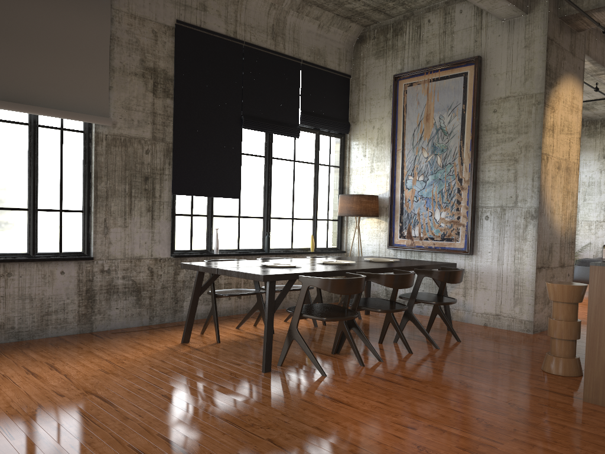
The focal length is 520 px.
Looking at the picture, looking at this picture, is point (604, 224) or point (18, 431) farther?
point (604, 224)

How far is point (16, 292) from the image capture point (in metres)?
6.30

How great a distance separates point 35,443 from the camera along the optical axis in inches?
139

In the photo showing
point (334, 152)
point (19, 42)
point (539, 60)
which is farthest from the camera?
point (334, 152)

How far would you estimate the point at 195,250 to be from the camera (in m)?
8.08

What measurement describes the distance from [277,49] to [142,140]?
9.96ft

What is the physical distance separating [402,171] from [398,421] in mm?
5887

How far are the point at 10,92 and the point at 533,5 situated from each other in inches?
281

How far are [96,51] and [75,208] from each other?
205cm

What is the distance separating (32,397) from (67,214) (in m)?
2.98

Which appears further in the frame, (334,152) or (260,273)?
(334,152)

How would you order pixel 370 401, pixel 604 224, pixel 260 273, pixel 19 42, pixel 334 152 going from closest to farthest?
1. pixel 370 401
2. pixel 260 273
3. pixel 19 42
4. pixel 334 152
5. pixel 604 224

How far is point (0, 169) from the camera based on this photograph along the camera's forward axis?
6205 millimetres

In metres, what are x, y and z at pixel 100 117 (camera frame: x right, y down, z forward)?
(-2.60, -1.63, 6.73)

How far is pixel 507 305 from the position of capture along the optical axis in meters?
7.96

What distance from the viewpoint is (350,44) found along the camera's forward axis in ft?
33.0

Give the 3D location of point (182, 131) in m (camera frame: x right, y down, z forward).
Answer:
(-1.77, -1.66, 7.74)

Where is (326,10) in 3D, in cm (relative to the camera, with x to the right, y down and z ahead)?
(42, -410, 922)

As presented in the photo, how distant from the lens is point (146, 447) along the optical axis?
352 centimetres

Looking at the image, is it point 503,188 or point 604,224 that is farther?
point 604,224

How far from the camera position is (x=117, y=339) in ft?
21.6

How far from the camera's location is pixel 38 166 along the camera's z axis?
6.49 m

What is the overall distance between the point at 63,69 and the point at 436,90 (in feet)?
18.7
